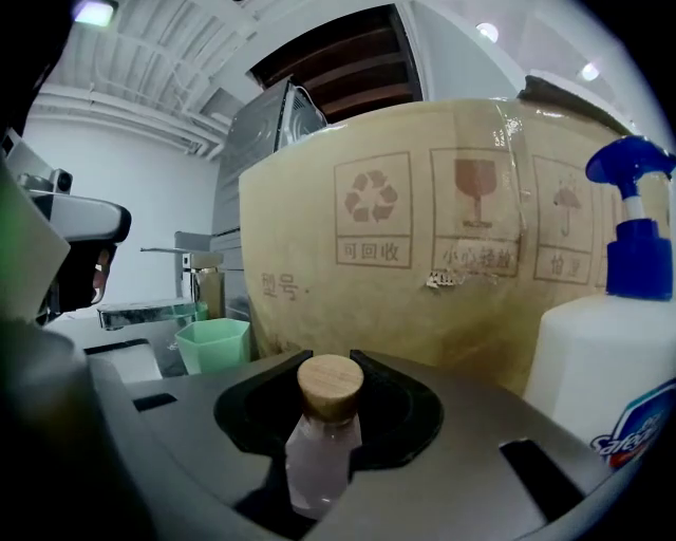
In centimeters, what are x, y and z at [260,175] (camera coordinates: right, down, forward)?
(-7.9, -9.6, 13.9)

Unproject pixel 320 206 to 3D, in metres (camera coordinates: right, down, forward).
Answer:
(-0.012, -0.045, 0.107)

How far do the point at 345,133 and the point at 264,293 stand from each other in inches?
6.42

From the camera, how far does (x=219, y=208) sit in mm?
666

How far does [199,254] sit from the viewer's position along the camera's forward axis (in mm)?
158

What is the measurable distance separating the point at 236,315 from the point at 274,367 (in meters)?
0.69

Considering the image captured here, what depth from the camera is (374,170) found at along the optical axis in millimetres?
84

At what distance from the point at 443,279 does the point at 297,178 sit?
123mm

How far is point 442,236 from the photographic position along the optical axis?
7.2 centimetres

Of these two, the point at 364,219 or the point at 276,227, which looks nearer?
the point at 364,219

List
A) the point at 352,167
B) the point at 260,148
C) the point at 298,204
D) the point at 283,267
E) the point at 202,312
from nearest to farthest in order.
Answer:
the point at 352,167, the point at 298,204, the point at 283,267, the point at 202,312, the point at 260,148

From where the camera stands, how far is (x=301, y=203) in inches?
4.56

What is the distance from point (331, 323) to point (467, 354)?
96 millimetres

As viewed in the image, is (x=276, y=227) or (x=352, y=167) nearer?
(x=352, y=167)

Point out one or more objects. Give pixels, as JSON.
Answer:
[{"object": "blue-topped pump bottle", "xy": [618, 350]}]

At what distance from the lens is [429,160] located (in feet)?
0.22

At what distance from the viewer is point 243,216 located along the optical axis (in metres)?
0.17

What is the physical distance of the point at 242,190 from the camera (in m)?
0.16
